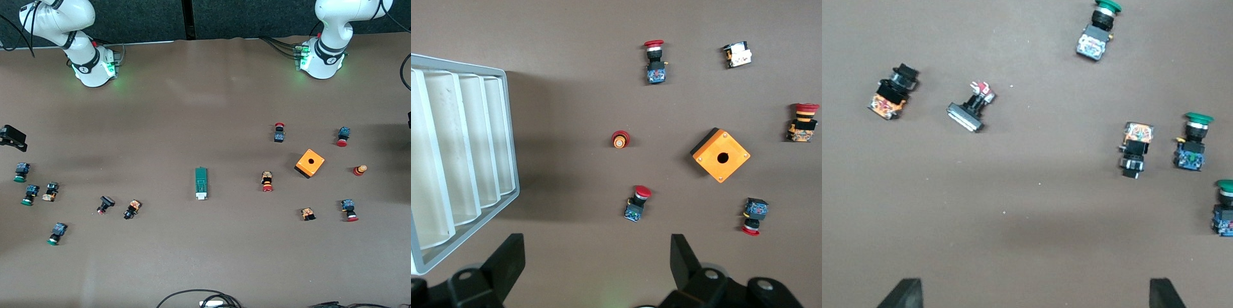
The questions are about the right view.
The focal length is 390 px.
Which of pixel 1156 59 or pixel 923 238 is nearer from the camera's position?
pixel 1156 59

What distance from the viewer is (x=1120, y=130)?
1.808ft

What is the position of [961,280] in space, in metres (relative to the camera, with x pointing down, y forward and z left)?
(0.190, 0.599, 0.098)

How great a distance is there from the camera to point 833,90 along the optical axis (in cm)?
57.0

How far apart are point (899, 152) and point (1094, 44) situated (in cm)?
31.4

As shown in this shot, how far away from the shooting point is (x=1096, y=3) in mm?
529

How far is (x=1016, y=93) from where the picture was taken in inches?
21.78

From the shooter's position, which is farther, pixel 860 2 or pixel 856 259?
pixel 856 259

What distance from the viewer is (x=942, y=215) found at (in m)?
0.586

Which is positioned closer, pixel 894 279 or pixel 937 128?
pixel 937 128

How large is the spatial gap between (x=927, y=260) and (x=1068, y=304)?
0.222 metres

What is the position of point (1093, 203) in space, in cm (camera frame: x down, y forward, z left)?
(7.2, 56.9, -9.7)

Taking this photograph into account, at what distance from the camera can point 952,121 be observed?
56.5 cm

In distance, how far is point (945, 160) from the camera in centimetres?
57.4

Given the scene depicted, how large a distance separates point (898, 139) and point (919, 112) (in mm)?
51

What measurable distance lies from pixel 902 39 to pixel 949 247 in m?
0.306

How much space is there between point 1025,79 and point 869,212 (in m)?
0.302

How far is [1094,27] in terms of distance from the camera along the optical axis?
1.677 feet

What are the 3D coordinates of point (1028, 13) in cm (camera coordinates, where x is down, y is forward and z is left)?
(-19.4, 53.7, -0.2)

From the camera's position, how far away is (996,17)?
0.540 meters

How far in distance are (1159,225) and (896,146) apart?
0.402 meters
